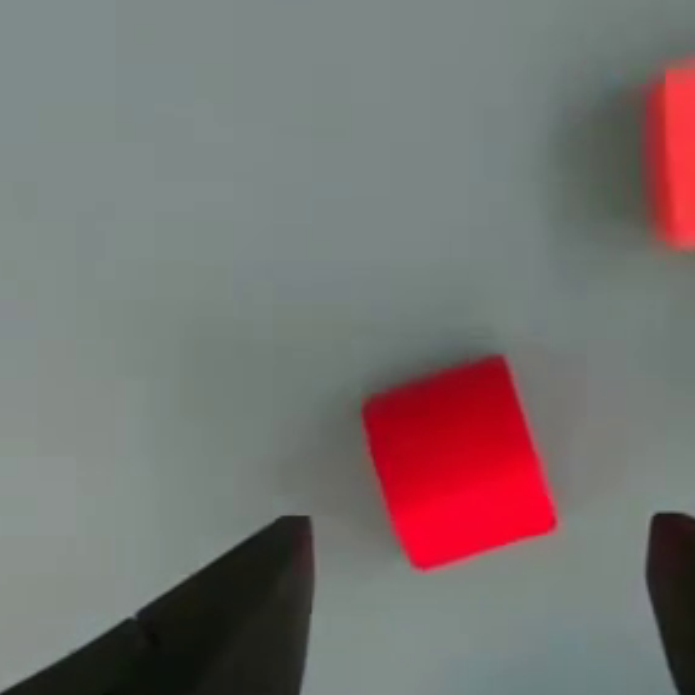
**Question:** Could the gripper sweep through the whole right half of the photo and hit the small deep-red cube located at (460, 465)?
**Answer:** yes

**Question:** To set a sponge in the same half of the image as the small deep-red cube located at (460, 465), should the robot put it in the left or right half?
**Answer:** right

